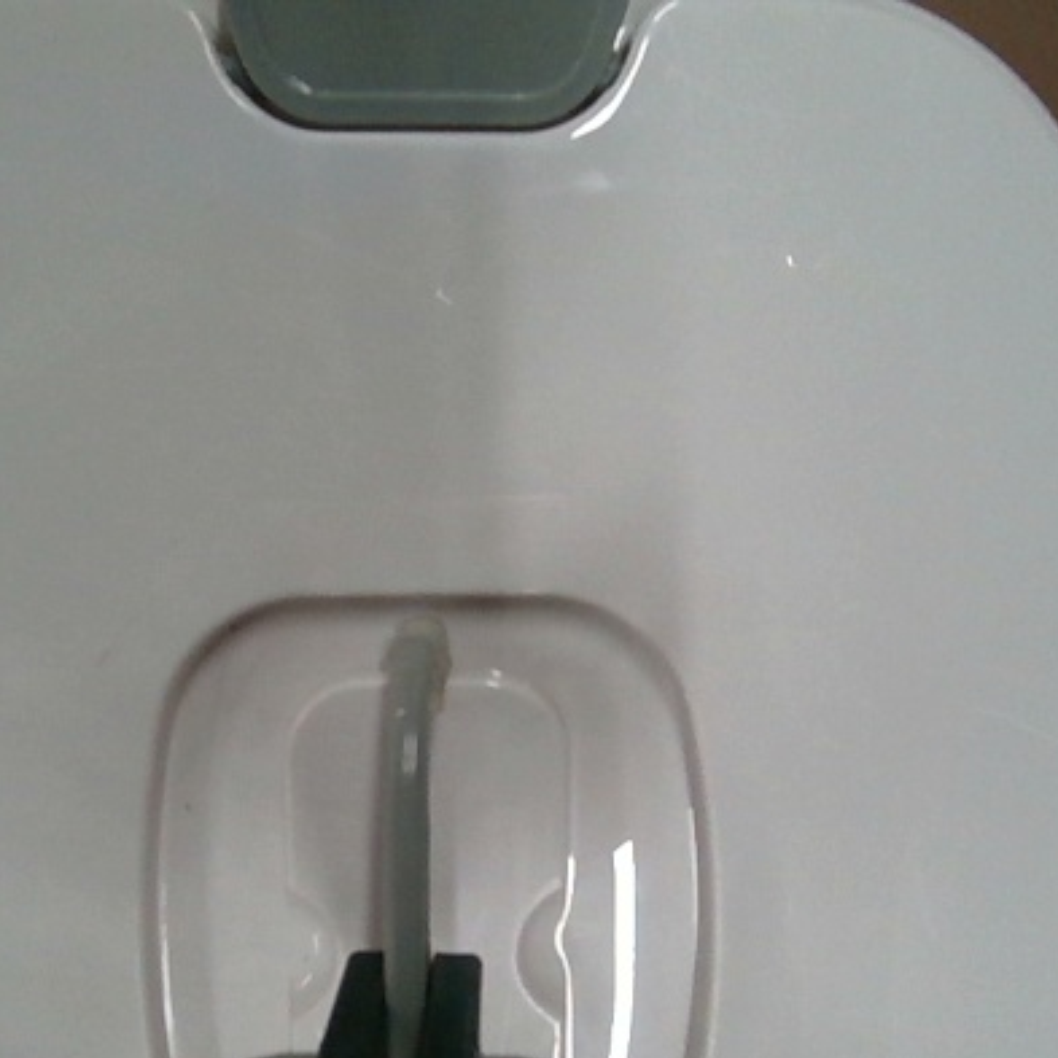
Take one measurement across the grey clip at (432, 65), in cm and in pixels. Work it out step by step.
True size ≈ 6.0 cm
Opposite edges: (224, 65), (623, 65)
Size in pixels = 623 − 224 = 399 px
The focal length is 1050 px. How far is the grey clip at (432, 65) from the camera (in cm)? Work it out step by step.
Distance from the camera = focal length × true size / size in pixels = 1050 × 6.0 / 399 = 15.8 cm
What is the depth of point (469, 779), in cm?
17.2
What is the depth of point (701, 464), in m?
0.164
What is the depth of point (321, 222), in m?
0.161
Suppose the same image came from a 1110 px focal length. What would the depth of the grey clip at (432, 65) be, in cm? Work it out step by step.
Distance from the camera = focal length × true size / size in pixels = 1110 × 6.0 / 399 = 16.7 cm
